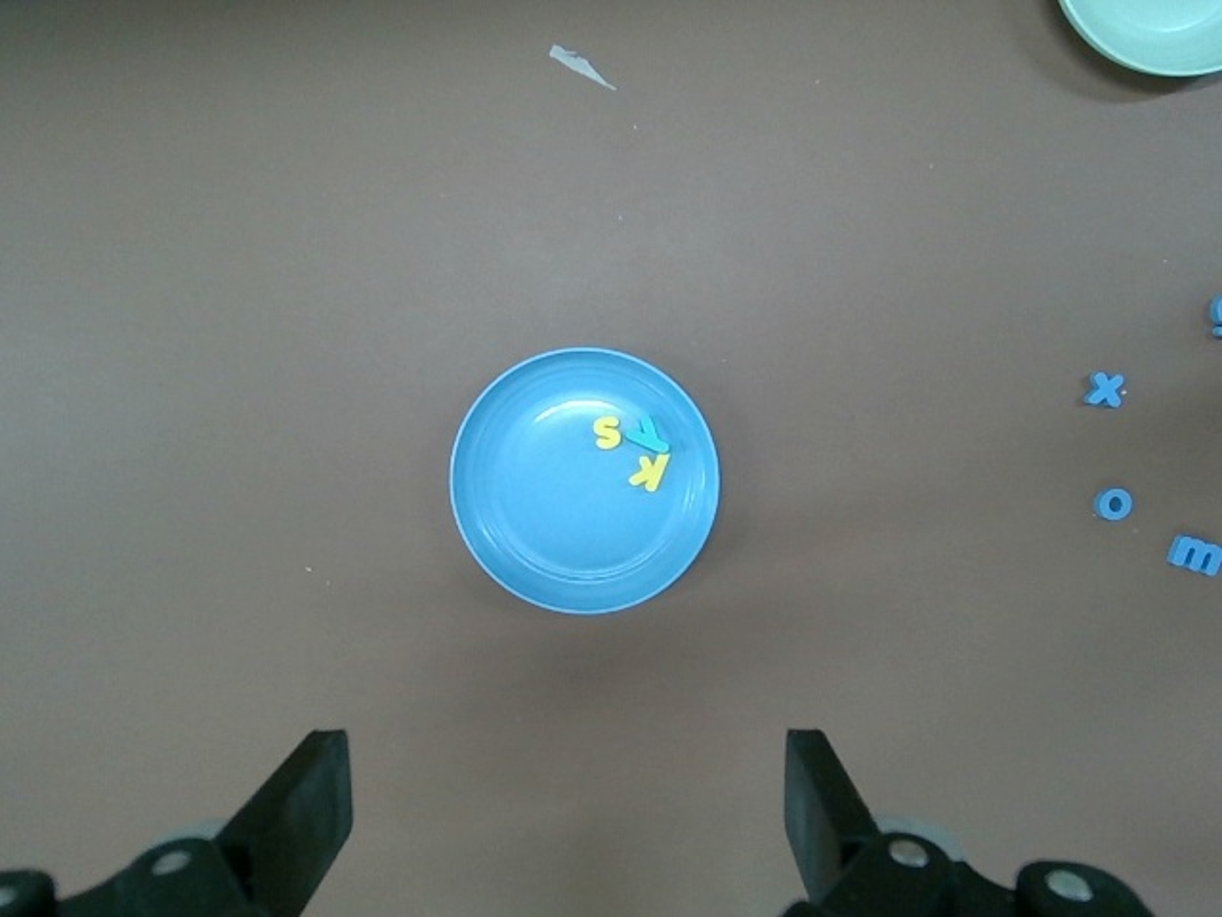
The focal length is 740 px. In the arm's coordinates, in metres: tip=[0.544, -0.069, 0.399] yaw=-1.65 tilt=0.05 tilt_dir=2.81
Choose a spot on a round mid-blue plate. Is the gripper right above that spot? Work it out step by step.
Round mid-blue plate: pixel (583, 463)
Where the gripper would land: (610, 475)
Error right in the image ≈ -0.021 m
Error up in the image ≈ 0.009 m
Image right, in the arm's axes = (cos(yaw), sin(yaw)) = (cos(-1.65), sin(-1.65)) = (-0.079, -0.997)
Image up, in the arm's axes = (-sin(yaw), cos(yaw)) = (0.997, -0.079)
Move = error right × image right + error up × image up = -0.021 × (-0.079, -0.997) + 0.009 × (0.997, -0.079) = (0.011, 0.020) m
Goal = tip + move = (0.544, -0.069) + (0.011, 0.020) = (0.555, -0.049) m
Length of the move = √(0.011² + 0.020²) = 0.023 m
Lined up (within 0.02 m)? 0.023 ≥ 0.02, so no
